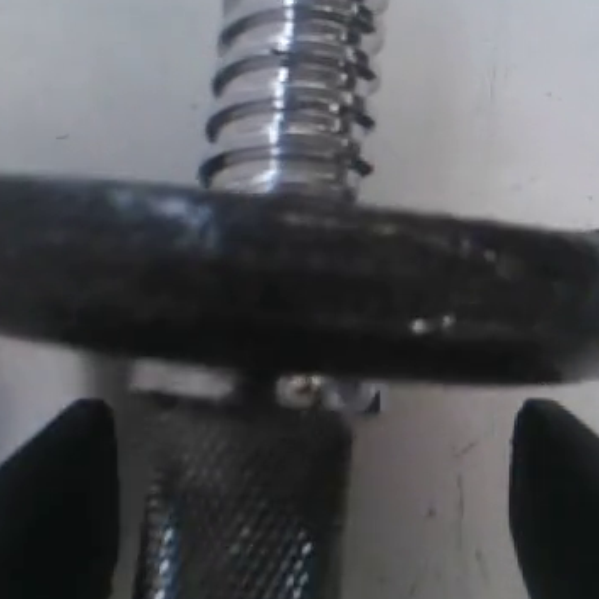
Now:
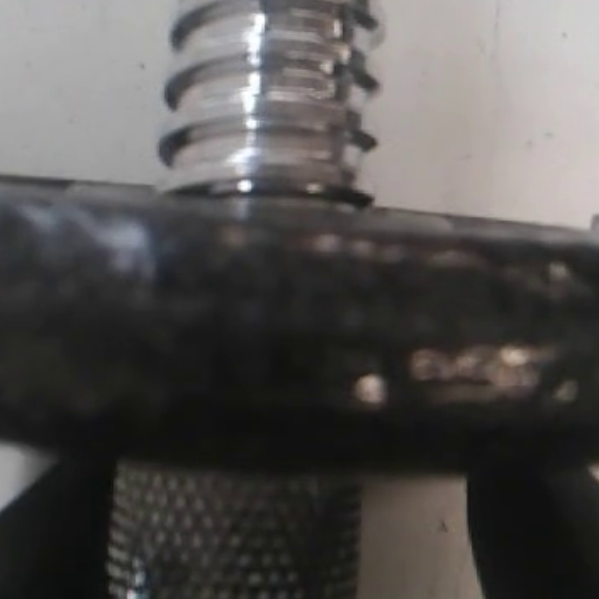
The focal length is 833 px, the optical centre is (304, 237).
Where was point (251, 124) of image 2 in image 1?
[274, 151]
